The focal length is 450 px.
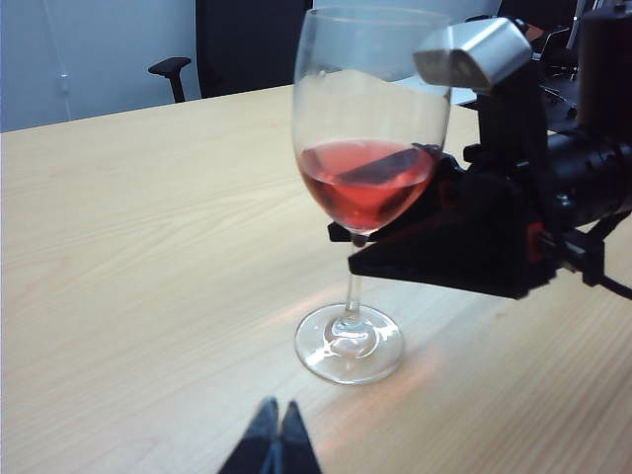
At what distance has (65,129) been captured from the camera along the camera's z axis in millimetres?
623

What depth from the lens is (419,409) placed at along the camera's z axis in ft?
0.853

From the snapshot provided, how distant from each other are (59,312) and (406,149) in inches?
10.80

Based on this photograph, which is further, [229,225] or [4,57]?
[4,57]

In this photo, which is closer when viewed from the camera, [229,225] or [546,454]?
[546,454]

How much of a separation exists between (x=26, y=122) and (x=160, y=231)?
149.5cm

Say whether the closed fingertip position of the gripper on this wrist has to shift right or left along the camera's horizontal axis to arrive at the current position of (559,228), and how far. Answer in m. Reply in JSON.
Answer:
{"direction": "right", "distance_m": 0.113}

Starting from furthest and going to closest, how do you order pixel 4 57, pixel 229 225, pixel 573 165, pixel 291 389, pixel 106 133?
pixel 4 57
pixel 106 133
pixel 229 225
pixel 291 389
pixel 573 165

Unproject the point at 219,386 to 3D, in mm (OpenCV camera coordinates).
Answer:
(-63, 89, 269)

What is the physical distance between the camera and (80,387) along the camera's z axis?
0.872 ft

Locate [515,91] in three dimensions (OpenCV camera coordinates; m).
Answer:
(0.079, -0.061, 0.187)

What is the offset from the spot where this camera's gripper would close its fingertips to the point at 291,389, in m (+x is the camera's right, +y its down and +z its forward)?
(-0.010, 0.053, 0.173)

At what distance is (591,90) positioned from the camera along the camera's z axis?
0.228m

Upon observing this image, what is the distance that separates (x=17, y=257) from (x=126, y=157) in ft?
0.699

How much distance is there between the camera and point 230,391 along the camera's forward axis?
0.266 metres

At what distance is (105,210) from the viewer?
440 mm

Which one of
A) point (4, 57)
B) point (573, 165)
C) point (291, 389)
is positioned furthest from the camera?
point (4, 57)

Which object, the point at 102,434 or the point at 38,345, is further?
the point at 38,345

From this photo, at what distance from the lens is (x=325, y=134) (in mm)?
178

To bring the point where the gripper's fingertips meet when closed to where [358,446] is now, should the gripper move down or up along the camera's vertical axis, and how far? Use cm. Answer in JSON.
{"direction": "down", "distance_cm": 7.3}

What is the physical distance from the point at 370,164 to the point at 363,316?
170 millimetres

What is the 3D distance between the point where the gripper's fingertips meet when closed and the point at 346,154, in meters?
0.110

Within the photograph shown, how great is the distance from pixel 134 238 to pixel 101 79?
1.520 metres

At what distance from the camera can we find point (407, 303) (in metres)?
0.339

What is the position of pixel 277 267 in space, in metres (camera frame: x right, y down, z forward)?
(-0.039, 0.024, 0.372)

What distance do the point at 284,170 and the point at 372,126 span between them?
37.3 centimetres

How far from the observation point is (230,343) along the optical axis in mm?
299
